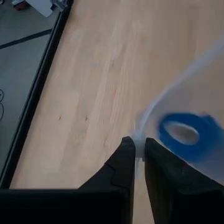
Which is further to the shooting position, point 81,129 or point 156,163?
point 81,129

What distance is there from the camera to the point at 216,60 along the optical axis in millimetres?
282

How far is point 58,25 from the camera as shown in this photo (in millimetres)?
521

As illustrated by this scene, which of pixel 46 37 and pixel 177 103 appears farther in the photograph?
pixel 46 37

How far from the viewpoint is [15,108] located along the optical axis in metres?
2.029

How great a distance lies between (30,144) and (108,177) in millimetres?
414

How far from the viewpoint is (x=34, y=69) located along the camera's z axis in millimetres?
2077

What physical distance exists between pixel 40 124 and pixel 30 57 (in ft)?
6.596

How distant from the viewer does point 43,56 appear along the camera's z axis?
503mm

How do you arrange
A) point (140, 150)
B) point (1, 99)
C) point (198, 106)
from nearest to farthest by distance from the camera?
point (140, 150) → point (198, 106) → point (1, 99)

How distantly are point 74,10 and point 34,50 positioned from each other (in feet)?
6.144

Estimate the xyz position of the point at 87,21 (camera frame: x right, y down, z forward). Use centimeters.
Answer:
(-5.9, -21.8, 48.9)

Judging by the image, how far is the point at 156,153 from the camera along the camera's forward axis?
0.084m

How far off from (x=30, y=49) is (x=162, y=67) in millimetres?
2272

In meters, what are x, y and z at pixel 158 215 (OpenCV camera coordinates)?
(0.018, 0.040, 0.077)

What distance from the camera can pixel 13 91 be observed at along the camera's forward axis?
2.155m

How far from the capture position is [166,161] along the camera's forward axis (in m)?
0.075

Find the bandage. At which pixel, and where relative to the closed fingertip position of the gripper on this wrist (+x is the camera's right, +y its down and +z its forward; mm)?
[189, 131], offset (82, 5, 139)
